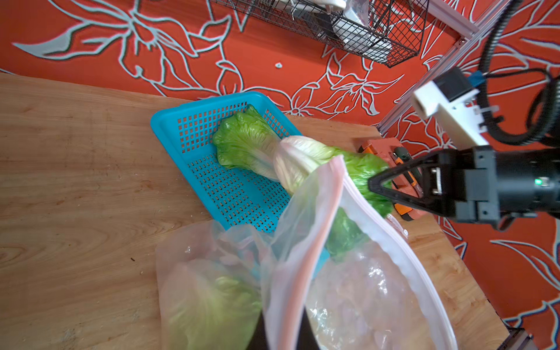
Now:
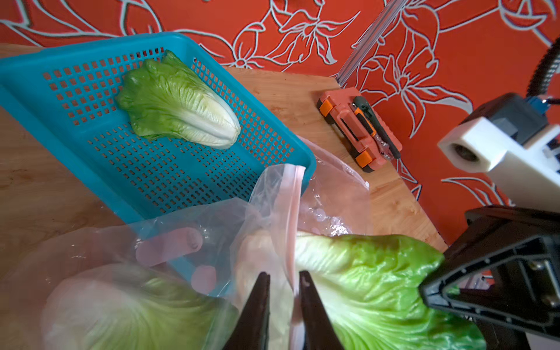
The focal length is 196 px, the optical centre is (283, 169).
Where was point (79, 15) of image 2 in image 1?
[193, 77]
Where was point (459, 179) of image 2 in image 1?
[511, 243]
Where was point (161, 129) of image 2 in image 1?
[237, 162]
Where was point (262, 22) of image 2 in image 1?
[317, 82]
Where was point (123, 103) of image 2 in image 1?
[216, 140]
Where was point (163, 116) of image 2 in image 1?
[241, 152]
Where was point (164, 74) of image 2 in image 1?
[247, 122]
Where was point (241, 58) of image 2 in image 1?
[296, 107]
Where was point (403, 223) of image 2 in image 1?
[444, 280]
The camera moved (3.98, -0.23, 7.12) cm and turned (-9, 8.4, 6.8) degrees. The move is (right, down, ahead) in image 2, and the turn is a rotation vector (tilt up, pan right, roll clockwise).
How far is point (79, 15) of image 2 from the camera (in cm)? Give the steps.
Match in image 1: (193, 77)
Lens distortion: small, but non-square pixels can throw off triangulation
Depth ≈ 34.4 cm
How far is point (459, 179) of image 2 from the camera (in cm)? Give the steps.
Match in image 1: (511, 243)
Lens distortion: small
With the camera's turn undone = (511, 243) rotated by (9, -8.4, -6.8) degrees = (451, 181)
Shift in x = 451 − 459 = -8 px, too small to triangulate
Depth ≈ 60.4 cm
